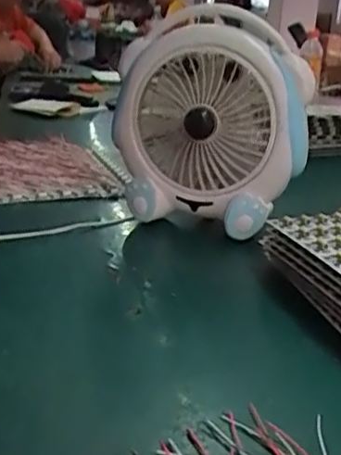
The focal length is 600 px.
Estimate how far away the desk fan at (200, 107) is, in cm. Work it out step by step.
Edges: (230, 5), (231, 238)
Real size ≈ 32.2 cm
Apparent size = √((231 − 230)² + (238 − 5)²) = 233 px
Depth = focal length × real size / apparent size = 600 × 32.2 / 233 = 82.9 cm
